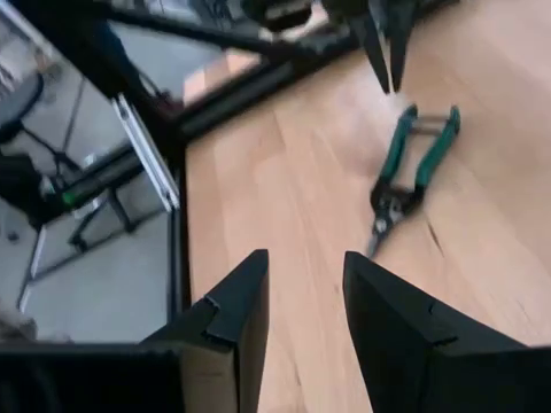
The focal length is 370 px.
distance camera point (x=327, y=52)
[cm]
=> 47cm
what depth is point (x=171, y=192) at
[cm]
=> 47cm
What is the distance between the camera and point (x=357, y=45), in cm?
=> 47cm
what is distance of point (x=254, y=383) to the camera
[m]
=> 0.08m
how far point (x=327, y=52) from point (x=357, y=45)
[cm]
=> 4cm
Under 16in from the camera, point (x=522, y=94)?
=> yes
